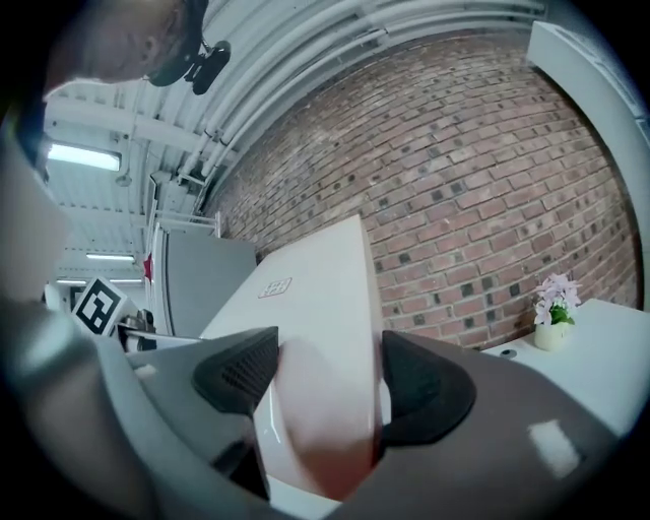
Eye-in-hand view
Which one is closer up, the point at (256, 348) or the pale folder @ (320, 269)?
the point at (256, 348)
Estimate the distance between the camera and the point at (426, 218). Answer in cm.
49.0 centimetres
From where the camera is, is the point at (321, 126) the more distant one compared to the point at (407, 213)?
yes
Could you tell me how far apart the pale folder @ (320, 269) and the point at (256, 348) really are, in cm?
8.1 centimetres
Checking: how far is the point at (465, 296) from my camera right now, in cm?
40.7 centimetres
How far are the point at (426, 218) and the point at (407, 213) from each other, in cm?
7.0 centimetres
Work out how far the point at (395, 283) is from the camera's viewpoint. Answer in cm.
54.0 centimetres
